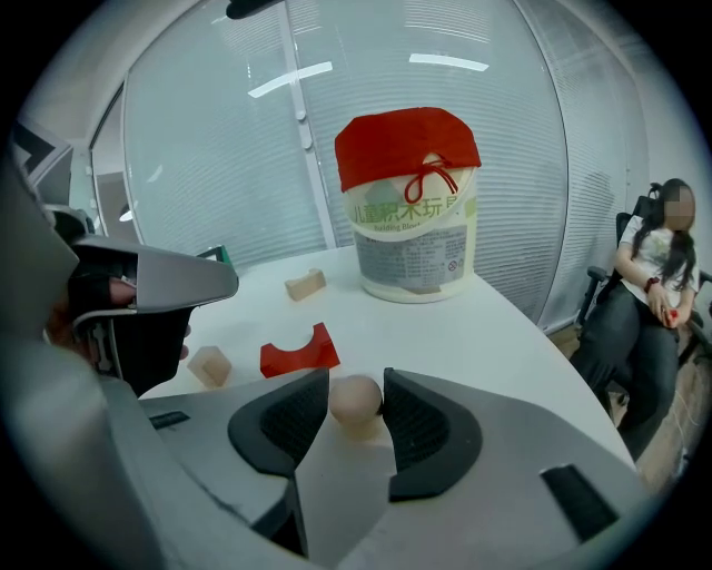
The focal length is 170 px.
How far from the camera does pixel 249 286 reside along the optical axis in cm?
35.7

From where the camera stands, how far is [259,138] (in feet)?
1.27

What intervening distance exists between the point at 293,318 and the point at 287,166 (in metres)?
0.48

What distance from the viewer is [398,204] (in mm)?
142

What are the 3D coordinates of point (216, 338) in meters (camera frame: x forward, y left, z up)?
(0.199, 0.205, -0.081)

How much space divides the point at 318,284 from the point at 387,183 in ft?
0.61

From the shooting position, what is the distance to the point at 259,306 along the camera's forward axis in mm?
262

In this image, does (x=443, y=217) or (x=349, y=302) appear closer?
(x=443, y=217)

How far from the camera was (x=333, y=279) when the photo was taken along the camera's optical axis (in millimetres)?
300

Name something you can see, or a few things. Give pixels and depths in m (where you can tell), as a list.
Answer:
- notched wooden block (305, 286): 0.256 m
- red-lined container (406, 222): 0.147 m
- tan cube (209, 364)
- red arched block (298, 355): 0.141 m

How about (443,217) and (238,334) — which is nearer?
(443,217)

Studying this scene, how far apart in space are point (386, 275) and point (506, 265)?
2.210 ft

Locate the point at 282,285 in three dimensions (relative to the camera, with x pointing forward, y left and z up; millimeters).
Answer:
(325, 150, -3)

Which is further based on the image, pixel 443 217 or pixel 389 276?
pixel 389 276

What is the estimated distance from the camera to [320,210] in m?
0.49

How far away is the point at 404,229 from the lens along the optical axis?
15.2cm

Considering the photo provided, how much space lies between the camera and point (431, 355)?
131mm

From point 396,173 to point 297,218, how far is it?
0.46 m
